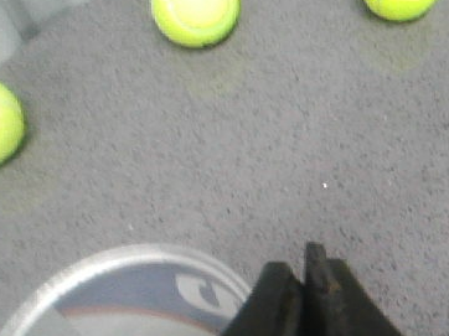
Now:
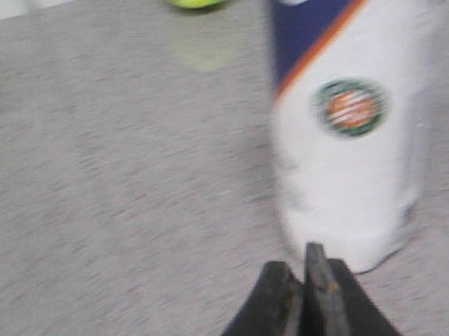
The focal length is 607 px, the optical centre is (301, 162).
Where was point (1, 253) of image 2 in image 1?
out of view
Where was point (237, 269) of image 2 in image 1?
out of view
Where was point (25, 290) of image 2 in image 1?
out of view
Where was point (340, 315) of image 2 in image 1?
on the gripper
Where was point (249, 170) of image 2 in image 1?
out of view
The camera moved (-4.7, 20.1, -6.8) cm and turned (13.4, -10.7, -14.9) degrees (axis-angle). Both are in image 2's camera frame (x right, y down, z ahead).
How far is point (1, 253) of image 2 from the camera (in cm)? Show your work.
Match in image 1: out of view, so can't triangulate
Depth by eye ~ 34.4 cm
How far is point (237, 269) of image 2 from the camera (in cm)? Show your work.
Match in image 1: out of view, so can't triangulate
Depth by eye ~ 32.9 cm
